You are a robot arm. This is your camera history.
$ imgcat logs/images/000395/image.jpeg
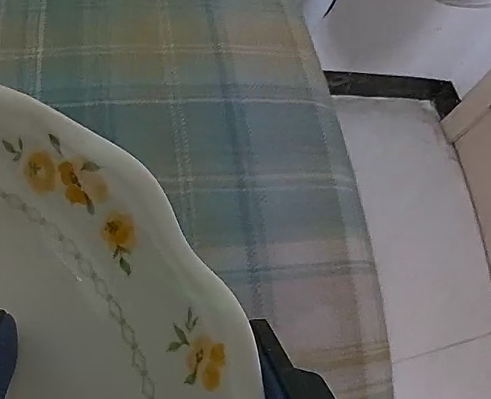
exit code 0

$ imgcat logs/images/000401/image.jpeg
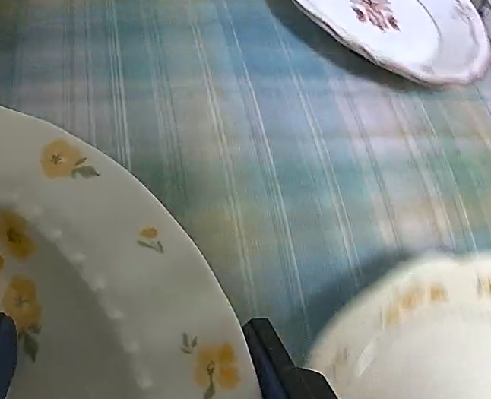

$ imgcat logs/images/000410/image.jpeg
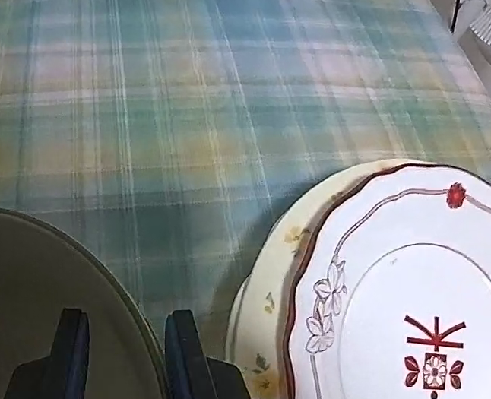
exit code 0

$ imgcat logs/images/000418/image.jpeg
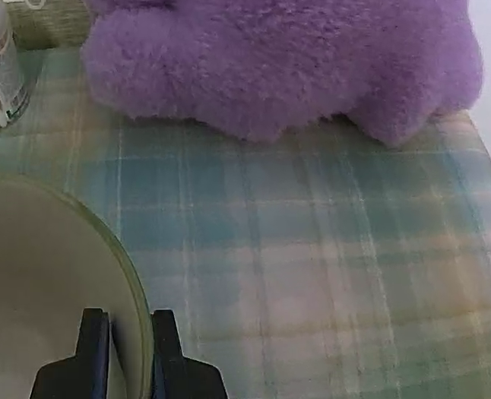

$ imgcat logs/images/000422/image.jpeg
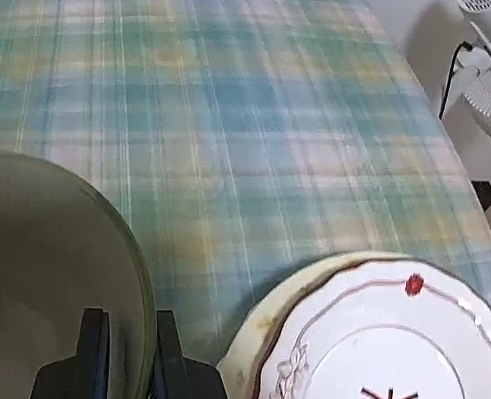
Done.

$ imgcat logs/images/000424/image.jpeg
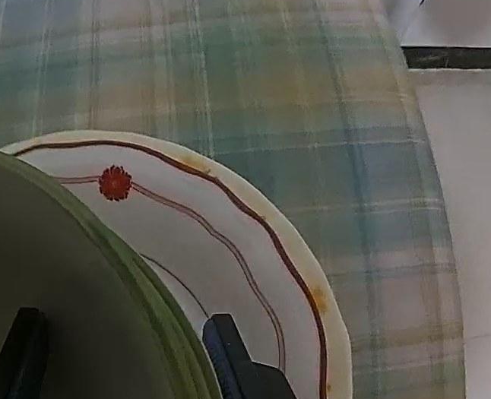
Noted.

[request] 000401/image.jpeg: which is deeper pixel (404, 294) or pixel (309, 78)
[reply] My answer is pixel (309, 78).
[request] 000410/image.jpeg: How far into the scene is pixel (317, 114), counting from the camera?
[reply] About 295 mm.
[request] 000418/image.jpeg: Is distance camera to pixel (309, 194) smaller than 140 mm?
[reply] No
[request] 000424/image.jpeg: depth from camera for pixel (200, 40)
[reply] Around 240 mm.
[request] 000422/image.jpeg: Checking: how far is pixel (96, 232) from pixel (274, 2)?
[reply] It comes to 422 mm.
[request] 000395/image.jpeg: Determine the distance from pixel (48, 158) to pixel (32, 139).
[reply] Roughly 7 mm in a straight line.
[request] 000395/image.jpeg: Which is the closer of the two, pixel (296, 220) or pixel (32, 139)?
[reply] Closer: pixel (32, 139)
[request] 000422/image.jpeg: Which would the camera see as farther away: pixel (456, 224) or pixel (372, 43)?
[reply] I'd go with pixel (372, 43).
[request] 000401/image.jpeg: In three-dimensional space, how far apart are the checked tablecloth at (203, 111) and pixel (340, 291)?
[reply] Roughly 116 mm.
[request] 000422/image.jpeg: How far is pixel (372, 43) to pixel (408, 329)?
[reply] Roughly 321 mm.
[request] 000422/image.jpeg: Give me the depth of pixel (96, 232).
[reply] Roughly 127 mm from the viewpoint.
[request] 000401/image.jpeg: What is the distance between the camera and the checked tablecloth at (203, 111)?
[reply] Around 249 mm.
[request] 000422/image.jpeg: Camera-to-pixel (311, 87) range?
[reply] Approximately 410 mm.
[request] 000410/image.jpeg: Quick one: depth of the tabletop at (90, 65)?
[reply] 276 mm from the camera.
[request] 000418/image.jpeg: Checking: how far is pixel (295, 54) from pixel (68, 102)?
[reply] I get 131 mm.
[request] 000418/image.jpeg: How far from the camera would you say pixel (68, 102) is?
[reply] 247 mm.
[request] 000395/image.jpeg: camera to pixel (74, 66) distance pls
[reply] That's 156 mm.
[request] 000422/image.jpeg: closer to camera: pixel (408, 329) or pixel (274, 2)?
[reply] That would be pixel (408, 329).
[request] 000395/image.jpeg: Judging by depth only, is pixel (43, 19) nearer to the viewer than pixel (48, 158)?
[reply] No
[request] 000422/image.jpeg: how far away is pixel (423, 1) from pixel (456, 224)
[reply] Around 528 mm.
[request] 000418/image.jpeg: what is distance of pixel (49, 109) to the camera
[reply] The camera is 243 mm from pixel (49, 109).
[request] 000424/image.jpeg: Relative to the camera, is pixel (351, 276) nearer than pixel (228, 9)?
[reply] Yes
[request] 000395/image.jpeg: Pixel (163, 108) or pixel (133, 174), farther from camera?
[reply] Looks like pixel (163, 108).
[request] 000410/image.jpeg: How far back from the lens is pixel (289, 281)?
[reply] It's about 190 mm away.
